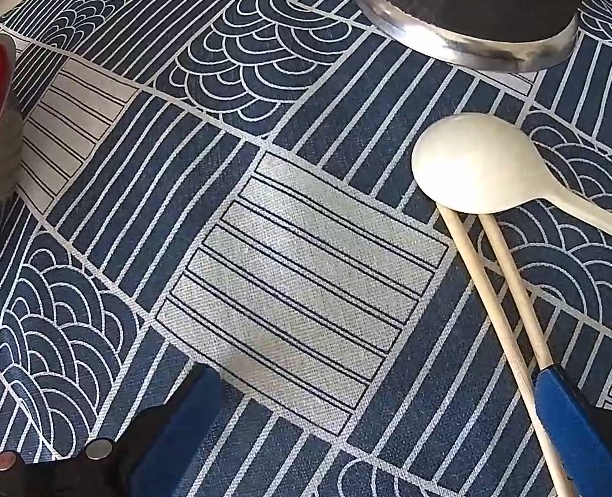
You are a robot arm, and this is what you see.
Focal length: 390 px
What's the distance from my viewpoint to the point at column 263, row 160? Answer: It's roughly 13.6 centimeters from the lens.
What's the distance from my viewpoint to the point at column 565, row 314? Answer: It's roughly 10.8 centimeters from the lens.
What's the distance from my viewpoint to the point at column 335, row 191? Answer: It's roughly 13.0 centimeters from the lens.
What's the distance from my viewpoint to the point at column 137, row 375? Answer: It's roughly 12.2 centimeters from the lens.
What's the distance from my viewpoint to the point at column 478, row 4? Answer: It's roughly 11.5 centimeters from the lens.
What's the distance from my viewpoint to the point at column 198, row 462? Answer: It's roughly 11.2 centimeters from the lens.
